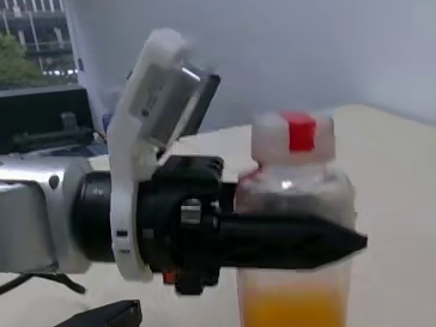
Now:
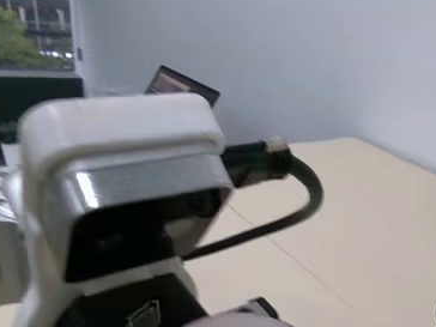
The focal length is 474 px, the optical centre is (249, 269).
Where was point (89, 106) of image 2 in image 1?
moved
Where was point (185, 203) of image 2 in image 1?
moved
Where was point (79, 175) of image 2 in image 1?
moved
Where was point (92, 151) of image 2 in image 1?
moved
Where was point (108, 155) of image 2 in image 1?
moved
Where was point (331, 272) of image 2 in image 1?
hidden
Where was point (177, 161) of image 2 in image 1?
moved
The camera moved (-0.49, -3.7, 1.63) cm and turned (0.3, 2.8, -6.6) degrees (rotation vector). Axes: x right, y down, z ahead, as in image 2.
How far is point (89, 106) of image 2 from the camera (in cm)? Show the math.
In image 1: it moved, so can't triangulate
Estimated depth ≈ 11.3 cm
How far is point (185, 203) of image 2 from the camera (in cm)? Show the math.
In image 1: it moved, so can't triangulate
Estimated depth ≈ 12.0 cm
